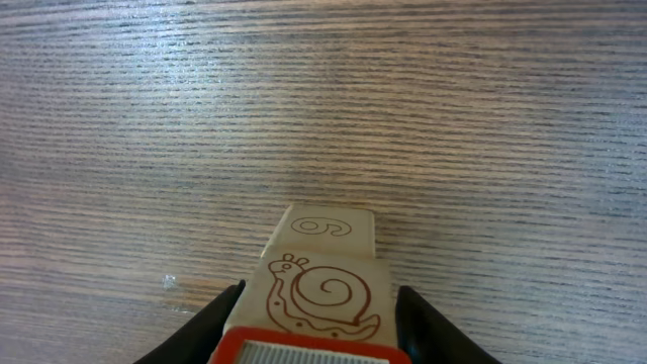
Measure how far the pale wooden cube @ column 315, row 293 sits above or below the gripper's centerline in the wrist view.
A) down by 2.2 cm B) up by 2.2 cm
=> B)
